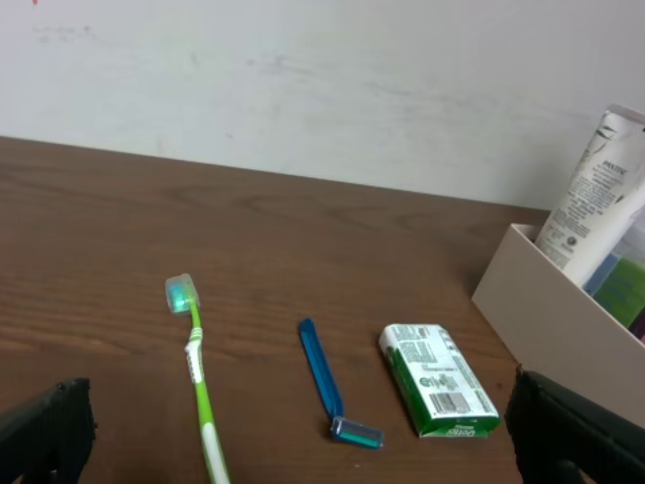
<question>In image coordinates where y increases downward, which object has the bigger y value: the tube at x=640, y=147 or the blue razor at x=350, y=432?</question>
<answer>the blue razor</answer>
<question>After a horizontal flip (left swapped with right), which half of the image would the small green box at x=452, y=409 be in, left or right?</question>
<answer>left</answer>
<question>Turn this picture through a full turn: is the tube at x=640, y=147 then on the left or right of it?</question>
<answer>right</answer>
<question>If this picture were rotated 90 degrees clockwise, which of the blue razor at x=350, y=432 or the tube at x=640, y=147 would be further left?</question>
<answer>the blue razor</answer>
<question>Which side of the tube at x=640, y=147, right or left in the camera view, faces away from the green toothbrush at x=183, y=297?</question>
<answer>right</answer>
